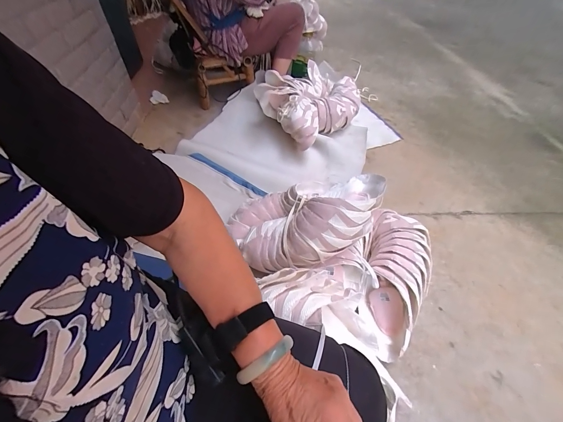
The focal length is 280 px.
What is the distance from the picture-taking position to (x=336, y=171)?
1.156m

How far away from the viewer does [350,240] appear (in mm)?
657

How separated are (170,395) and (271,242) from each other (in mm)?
447

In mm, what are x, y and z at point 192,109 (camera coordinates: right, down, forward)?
(-483, -551, 1516)

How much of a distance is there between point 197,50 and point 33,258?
4.482 feet

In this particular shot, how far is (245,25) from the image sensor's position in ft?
4.227

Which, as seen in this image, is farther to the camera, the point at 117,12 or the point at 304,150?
the point at 117,12

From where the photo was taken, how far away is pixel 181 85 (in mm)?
1667

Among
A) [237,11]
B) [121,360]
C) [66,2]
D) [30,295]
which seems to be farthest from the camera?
[237,11]

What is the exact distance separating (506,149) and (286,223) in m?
1.231

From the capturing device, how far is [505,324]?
0.766m

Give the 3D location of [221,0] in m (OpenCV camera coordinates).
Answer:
(-0.246, -0.871, 1.161)

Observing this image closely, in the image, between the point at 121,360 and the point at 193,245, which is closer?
the point at 121,360

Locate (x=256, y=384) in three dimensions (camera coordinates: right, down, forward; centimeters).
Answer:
(-2.5, 16.8, 27.1)

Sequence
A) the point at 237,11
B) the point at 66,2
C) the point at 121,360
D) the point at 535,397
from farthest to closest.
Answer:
the point at 237,11 → the point at 66,2 → the point at 535,397 → the point at 121,360

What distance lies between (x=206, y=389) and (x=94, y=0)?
129.4 centimetres

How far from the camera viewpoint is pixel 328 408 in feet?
0.818

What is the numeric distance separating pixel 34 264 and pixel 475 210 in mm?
1239

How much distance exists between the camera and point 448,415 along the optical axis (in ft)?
2.065

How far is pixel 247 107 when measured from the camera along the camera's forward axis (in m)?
1.415

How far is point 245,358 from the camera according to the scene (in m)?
0.278

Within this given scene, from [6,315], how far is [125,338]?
82mm

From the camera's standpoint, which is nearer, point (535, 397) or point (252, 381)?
point (252, 381)
